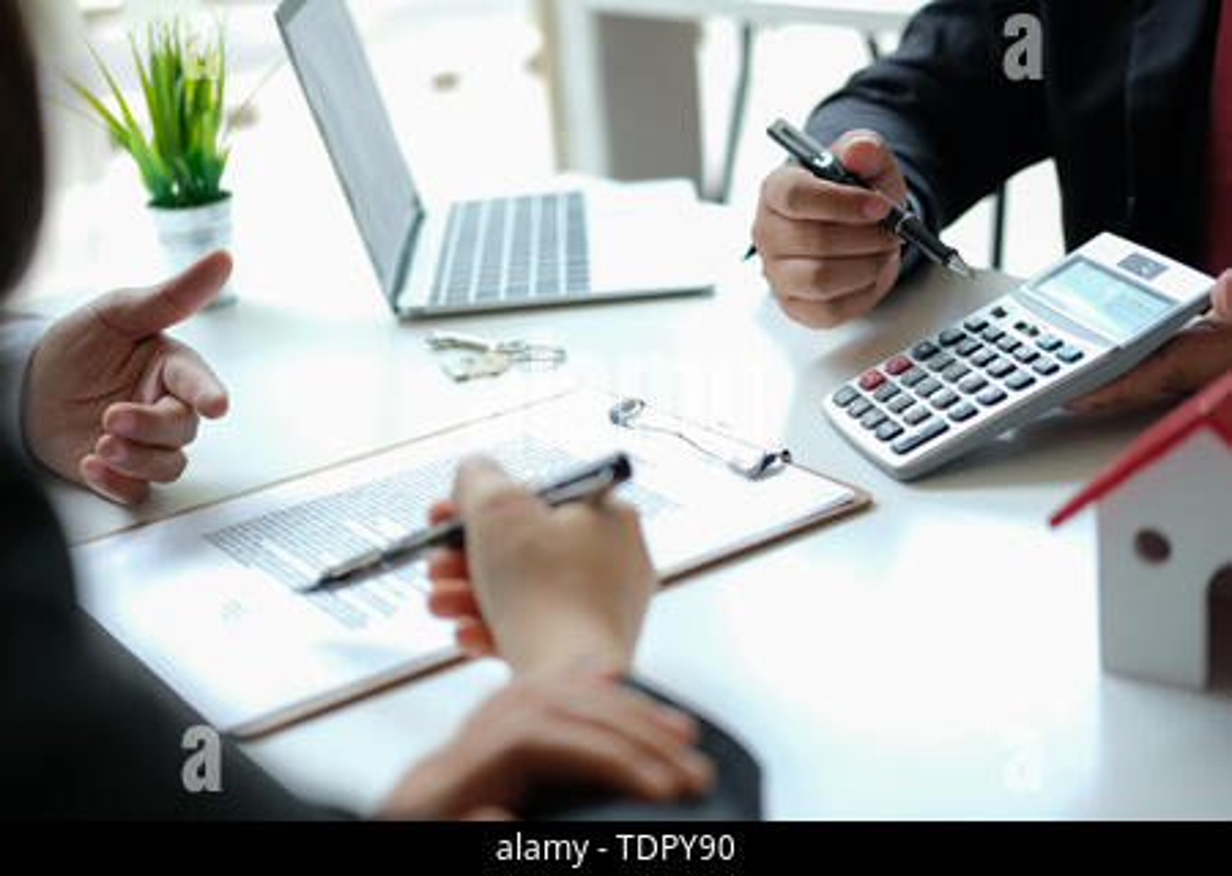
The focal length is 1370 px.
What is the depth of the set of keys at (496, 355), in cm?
100.8
